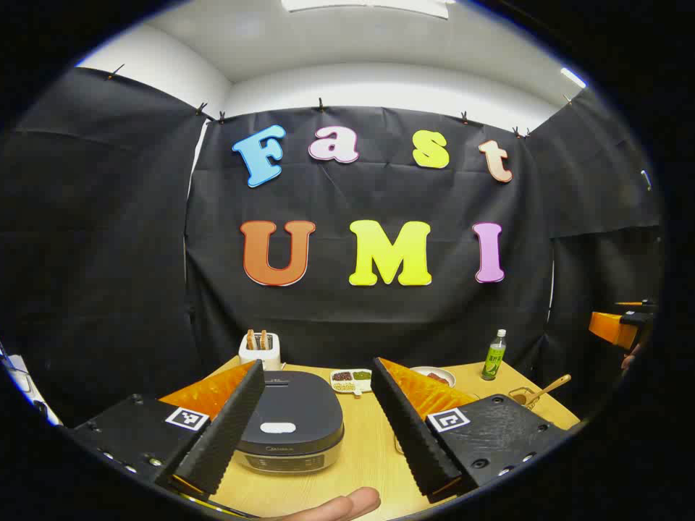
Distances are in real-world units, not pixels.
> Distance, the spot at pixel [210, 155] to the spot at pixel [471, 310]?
about 59.0 in
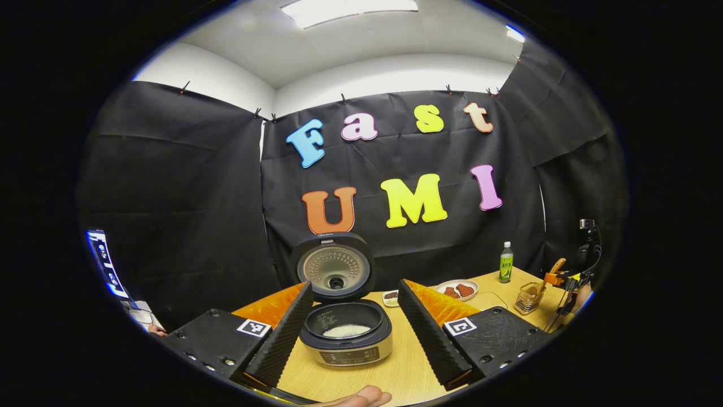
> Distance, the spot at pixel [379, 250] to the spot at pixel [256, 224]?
about 29.4 in
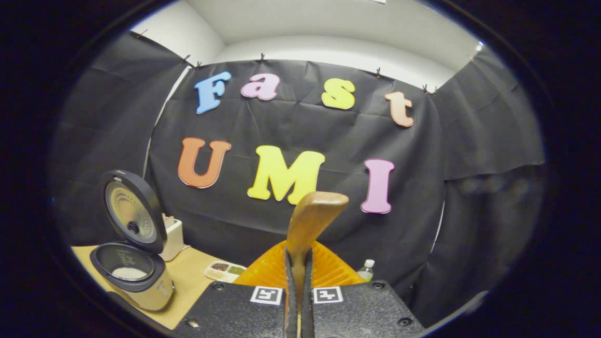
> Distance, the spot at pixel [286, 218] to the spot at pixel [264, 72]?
about 39.3 in
